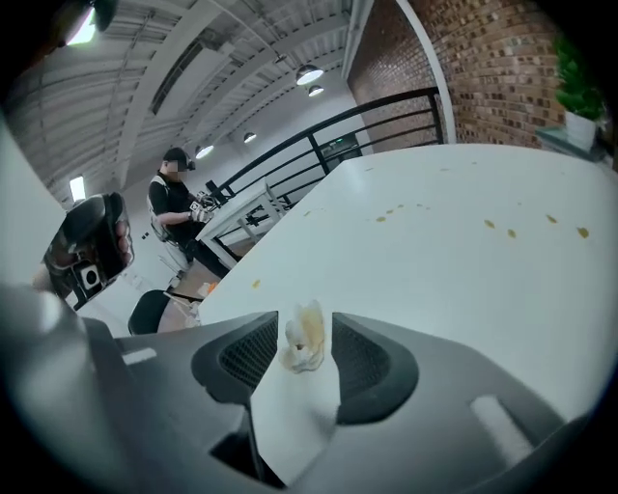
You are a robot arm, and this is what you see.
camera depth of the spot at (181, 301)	791 mm.
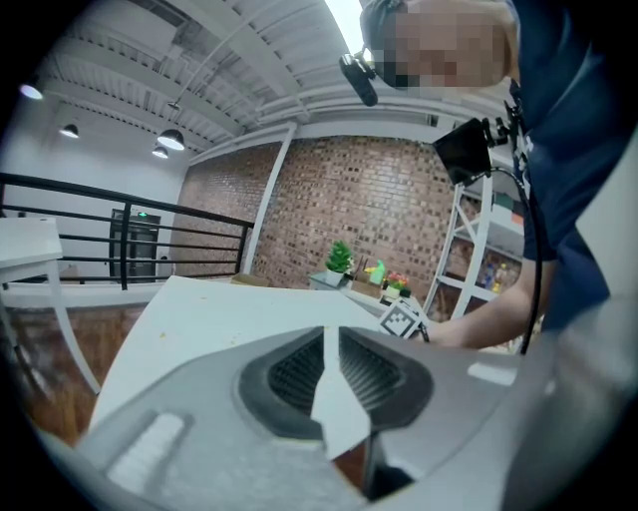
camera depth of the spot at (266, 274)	1961 mm.
